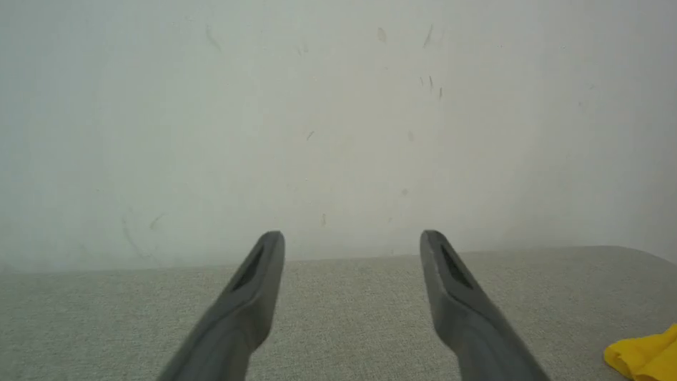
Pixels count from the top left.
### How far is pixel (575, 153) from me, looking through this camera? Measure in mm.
approximately 583 millimetres

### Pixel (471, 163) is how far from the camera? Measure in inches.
approximately 21.6 inches

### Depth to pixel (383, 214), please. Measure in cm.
approximately 55.6 centimetres

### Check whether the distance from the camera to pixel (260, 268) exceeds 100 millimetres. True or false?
false

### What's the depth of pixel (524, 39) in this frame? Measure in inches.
approximately 18.9 inches

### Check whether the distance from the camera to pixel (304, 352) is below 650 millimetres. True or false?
true

